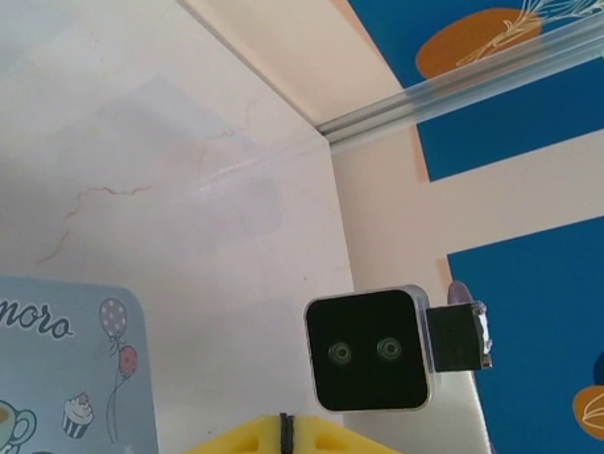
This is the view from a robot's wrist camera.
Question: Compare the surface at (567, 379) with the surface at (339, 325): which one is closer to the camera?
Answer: surface at (339, 325)

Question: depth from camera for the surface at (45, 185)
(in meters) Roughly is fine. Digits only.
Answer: 0.30

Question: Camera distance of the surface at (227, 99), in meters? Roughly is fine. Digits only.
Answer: 0.54

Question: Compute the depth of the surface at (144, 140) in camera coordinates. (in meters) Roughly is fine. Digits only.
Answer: 0.40

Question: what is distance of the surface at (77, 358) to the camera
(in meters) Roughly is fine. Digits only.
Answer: 0.20

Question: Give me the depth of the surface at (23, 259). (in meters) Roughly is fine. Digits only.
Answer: 0.27

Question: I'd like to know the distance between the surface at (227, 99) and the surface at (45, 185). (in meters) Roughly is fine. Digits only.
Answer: 0.27

